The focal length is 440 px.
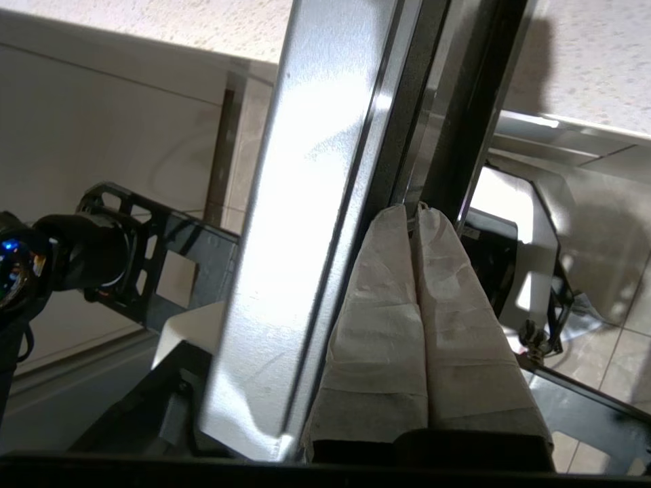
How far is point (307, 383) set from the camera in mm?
125

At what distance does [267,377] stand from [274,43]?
0.356m

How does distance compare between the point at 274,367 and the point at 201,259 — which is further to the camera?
the point at 201,259

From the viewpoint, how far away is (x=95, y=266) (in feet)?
1.492

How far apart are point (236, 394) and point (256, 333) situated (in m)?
0.021

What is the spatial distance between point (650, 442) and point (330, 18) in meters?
0.436

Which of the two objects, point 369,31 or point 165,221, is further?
point 165,221

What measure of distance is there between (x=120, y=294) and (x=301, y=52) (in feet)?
1.505

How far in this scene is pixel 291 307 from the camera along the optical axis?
12.3 centimetres

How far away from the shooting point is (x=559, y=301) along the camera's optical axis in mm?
849

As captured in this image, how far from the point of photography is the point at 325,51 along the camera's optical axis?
10.8 centimetres

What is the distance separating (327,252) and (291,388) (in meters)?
0.042

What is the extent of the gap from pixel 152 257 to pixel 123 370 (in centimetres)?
66.4

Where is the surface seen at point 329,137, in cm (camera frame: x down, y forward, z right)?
(-2.7, 11.0, 0.1)

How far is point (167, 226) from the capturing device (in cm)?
48.6

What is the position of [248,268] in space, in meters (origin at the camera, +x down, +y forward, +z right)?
(0.007, 0.127, -0.022)

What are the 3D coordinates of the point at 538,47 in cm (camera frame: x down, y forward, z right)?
(-15.0, 31.9, 16.3)

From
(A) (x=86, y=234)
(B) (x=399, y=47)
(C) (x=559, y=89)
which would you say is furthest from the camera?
(A) (x=86, y=234)

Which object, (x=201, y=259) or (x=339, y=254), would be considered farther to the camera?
(x=201, y=259)

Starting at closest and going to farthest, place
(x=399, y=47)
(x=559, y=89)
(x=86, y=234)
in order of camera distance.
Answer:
(x=399, y=47) < (x=559, y=89) < (x=86, y=234)

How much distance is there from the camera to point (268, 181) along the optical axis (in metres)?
0.119

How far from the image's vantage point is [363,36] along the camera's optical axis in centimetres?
10.4

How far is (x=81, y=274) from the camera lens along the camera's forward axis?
0.444 metres
